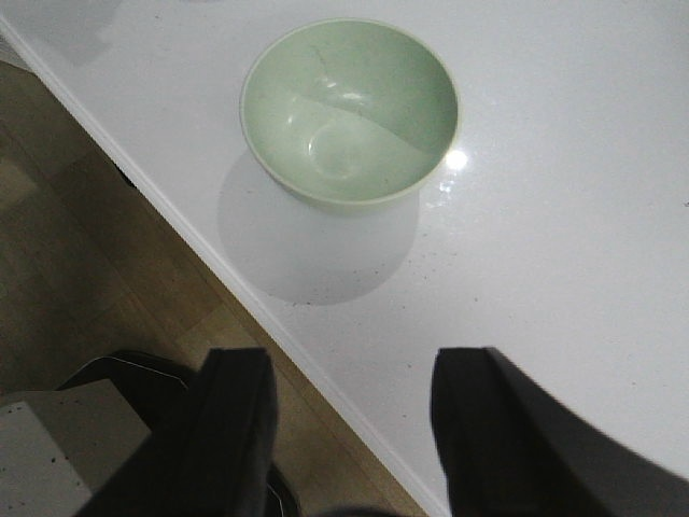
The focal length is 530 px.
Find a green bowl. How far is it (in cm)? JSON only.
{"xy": [350, 112], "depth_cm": 37.1}
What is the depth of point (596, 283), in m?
0.350
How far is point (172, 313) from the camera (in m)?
1.124
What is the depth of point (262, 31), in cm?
41.7
